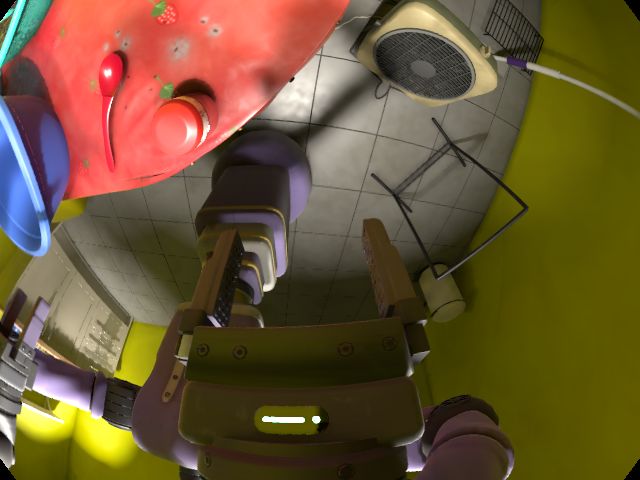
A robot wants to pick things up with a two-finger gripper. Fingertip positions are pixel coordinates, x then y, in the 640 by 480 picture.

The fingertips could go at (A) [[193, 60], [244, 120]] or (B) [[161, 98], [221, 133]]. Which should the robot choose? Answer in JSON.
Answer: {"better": "B", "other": "misses"}

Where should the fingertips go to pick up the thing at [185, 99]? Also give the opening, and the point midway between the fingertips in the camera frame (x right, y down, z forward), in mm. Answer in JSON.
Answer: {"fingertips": [[170, 90], [203, 153]], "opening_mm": 83, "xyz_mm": [-142, -126, 199]}

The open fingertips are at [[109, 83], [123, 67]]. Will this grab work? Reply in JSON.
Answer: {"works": false, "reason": "too_narrow"}

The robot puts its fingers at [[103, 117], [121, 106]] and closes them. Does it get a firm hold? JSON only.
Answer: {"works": true}

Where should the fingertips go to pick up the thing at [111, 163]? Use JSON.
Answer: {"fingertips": [[97, 107], [125, 115]]}

